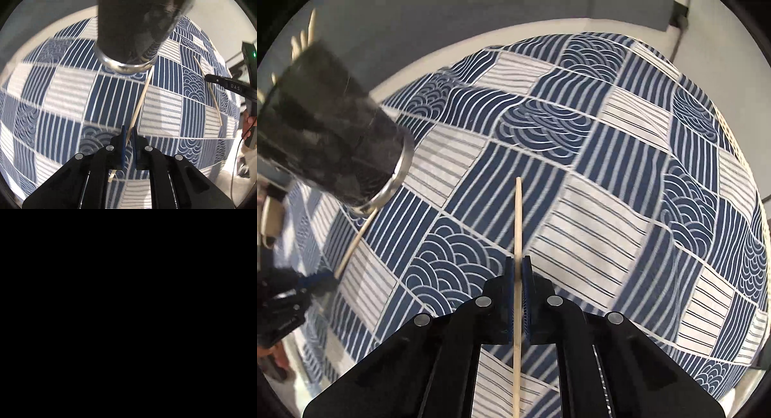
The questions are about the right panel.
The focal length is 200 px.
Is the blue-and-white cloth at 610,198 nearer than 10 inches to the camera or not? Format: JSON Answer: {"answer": true}
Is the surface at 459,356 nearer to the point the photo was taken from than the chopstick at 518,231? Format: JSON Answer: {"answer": true}
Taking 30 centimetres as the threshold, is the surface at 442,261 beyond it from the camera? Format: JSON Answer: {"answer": false}
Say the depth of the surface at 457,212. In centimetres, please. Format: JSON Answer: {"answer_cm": 15.2}
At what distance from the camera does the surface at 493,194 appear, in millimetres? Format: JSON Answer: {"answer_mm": 151}
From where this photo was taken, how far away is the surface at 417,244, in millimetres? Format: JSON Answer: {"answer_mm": 149}
